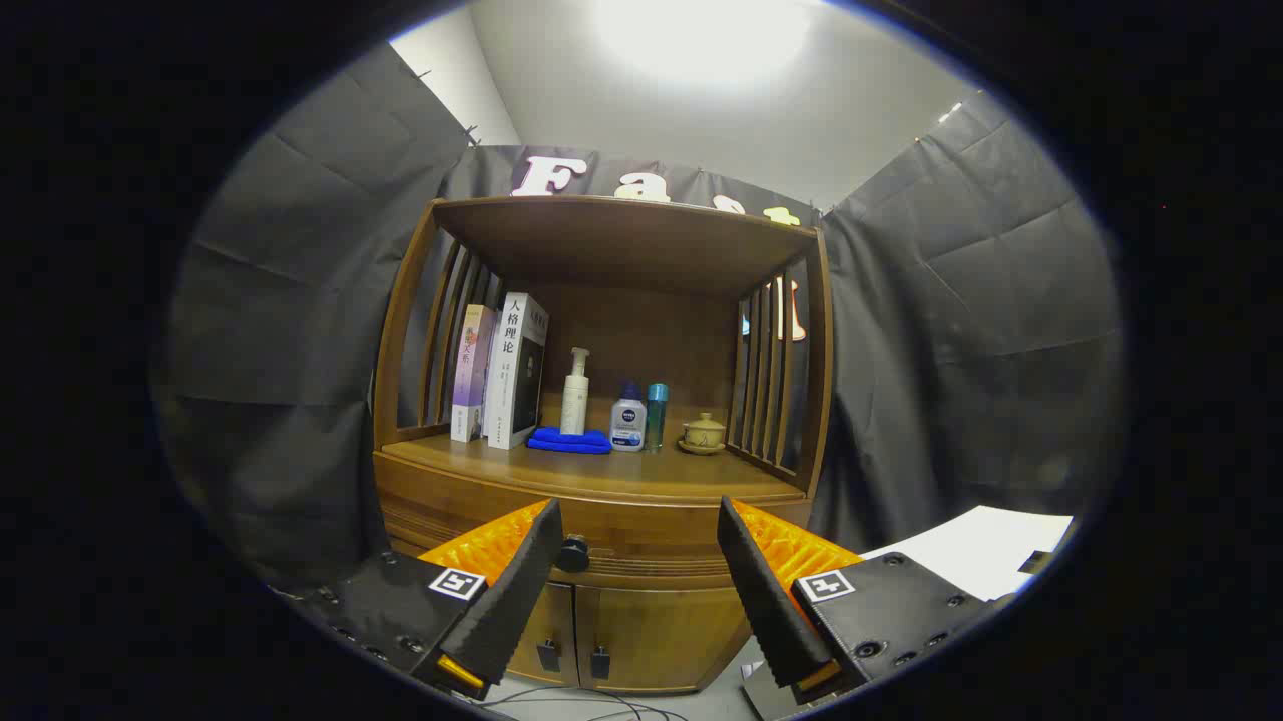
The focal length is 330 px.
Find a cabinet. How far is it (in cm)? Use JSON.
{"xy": [601, 561], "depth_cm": 30.0}
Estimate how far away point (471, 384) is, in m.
0.446
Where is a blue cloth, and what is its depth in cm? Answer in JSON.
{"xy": [569, 440], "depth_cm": 50.6}
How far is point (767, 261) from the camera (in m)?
0.489
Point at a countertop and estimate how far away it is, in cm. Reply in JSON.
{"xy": [601, 476], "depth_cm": 38.2}
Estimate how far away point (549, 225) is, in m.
0.419
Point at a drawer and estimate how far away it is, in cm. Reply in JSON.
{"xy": [642, 521], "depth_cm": 31.0}
